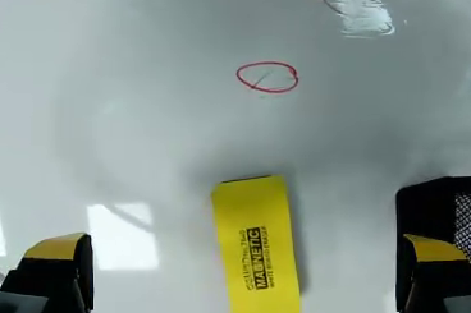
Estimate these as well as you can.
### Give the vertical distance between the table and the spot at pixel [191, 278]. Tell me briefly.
It's 0.0 inches up.

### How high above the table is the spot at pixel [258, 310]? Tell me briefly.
It's 1.0 inches up.

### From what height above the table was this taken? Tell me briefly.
The camera is at 7.8 inches.

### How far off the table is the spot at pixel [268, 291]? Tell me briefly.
It's 1.0 inches up.

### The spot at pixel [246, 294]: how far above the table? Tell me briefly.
Its height is 1.0 inches.

